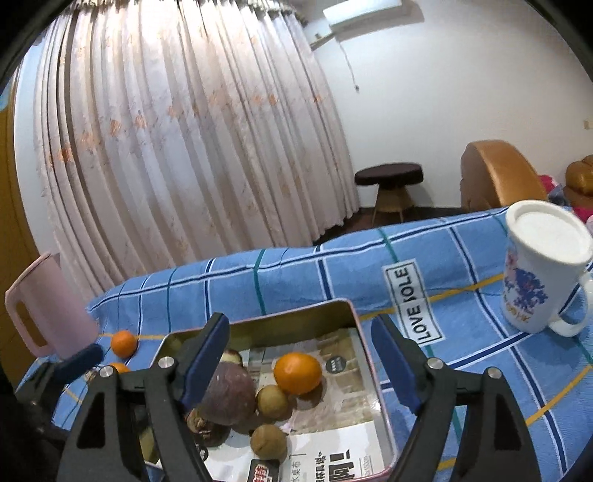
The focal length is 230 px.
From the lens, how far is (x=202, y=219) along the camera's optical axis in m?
1.150

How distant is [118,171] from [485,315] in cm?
126.8

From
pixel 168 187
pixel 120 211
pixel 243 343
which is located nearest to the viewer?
pixel 243 343

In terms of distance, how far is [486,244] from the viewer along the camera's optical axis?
19.3cm

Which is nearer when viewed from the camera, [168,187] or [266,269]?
[266,269]

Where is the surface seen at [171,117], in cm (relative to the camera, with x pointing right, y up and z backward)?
(-66.9, 72.2, -89.1)

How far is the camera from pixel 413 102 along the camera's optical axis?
1.592 m

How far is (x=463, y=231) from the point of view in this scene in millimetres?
208

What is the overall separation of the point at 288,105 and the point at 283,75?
0.302 meters

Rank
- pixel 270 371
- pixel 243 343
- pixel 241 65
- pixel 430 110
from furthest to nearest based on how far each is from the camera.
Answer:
pixel 430 110, pixel 241 65, pixel 243 343, pixel 270 371

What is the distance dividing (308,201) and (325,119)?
889mm

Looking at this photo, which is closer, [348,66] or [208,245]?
[208,245]

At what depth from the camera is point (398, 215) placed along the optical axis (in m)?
1.764

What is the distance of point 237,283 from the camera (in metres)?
0.265

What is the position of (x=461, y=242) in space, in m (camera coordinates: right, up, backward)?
(0.179, 0.014, -0.203)

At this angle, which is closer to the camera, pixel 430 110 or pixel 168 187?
pixel 168 187

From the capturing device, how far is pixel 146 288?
0.318m

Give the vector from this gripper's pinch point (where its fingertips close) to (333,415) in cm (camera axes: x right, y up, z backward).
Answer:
(2.5, -8.5, -1.0)

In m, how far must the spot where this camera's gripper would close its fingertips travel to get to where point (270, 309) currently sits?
0.124

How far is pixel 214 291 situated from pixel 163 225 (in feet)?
3.063

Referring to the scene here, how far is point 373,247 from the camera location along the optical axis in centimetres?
23.6

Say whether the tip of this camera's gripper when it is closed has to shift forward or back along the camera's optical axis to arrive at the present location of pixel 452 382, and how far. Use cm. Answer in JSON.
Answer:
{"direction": "back", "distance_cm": 7.2}

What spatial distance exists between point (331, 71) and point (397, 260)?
98.35 inches

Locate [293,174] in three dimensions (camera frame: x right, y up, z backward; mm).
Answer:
(-42, 614, -1654)

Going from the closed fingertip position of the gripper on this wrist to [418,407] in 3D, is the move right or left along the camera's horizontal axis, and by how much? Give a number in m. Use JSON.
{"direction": "right", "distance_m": 0.039}

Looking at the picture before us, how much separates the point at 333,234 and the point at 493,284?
1.907 metres

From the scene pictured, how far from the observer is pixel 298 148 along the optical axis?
5.612ft
